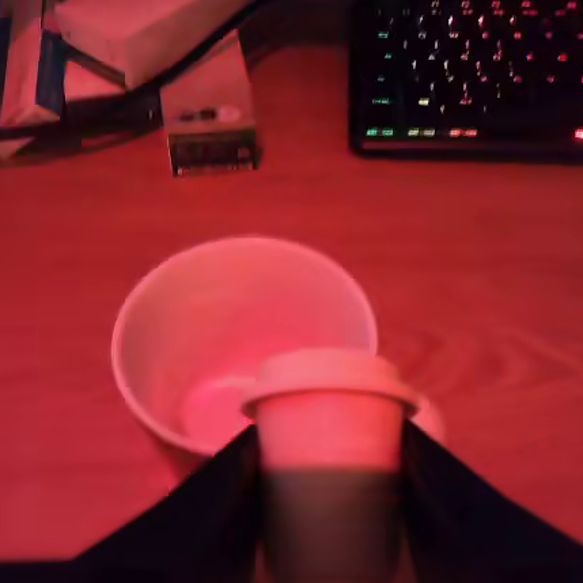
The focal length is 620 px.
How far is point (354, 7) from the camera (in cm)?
42.5
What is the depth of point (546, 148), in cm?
35.9
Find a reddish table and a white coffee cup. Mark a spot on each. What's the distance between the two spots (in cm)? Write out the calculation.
Reddish table: at (570, 328), depth ~ 29.7 cm
White coffee cup: at (231, 330), depth ~ 24.1 cm
Difference across the image ~ 15.6 cm
Depth difference = 29.7 - 24.1 = 5.6 cm
Straight-line distance = sqrt(difference across the image**2 + depth difference**2) = sqrt(15.6**2 + 5.6**2) = 16.6 cm
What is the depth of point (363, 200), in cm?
35.0
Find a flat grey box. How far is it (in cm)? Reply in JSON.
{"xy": [212, 118], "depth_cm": 34.2}
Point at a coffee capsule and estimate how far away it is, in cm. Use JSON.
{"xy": [330, 430], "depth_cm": 10.6}
